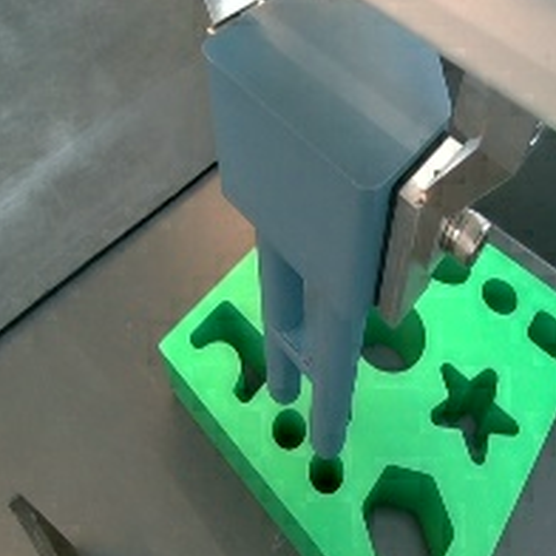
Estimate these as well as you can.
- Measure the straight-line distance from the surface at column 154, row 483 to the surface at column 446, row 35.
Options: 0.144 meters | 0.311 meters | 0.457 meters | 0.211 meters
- 0.311 meters
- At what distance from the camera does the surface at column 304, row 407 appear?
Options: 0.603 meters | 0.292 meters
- 0.292 meters
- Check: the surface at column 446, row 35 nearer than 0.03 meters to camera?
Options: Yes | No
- No
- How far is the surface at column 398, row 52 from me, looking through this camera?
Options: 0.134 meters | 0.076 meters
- 0.134 meters
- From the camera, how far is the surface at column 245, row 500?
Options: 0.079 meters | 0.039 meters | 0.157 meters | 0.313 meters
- 0.313 meters
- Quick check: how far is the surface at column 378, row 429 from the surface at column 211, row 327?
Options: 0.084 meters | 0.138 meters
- 0.138 meters
